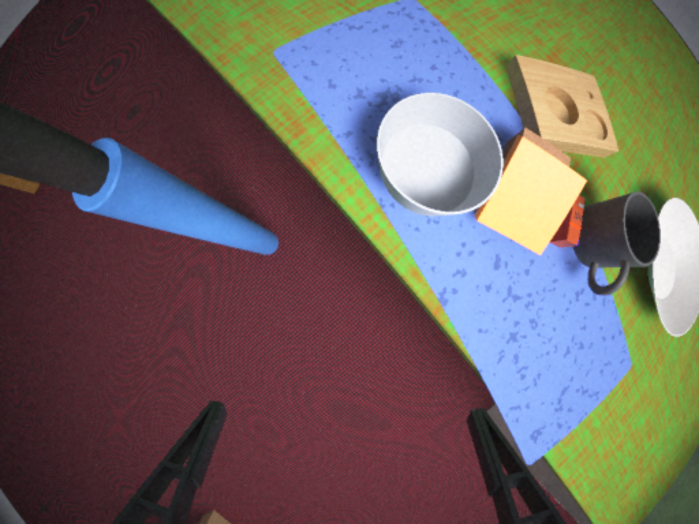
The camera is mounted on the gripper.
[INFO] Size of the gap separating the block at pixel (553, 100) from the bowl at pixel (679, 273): 9.6 cm
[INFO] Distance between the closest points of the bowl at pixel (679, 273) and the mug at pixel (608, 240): 3.9 cm
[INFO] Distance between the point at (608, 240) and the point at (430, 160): 20.0 cm
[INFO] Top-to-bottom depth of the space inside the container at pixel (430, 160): 4.7 cm
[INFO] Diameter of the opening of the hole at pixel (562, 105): 5.2 cm
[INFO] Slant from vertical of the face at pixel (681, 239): 51°
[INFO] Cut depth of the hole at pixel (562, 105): 1.8 cm
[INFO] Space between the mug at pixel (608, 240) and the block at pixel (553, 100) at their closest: 6.7 cm
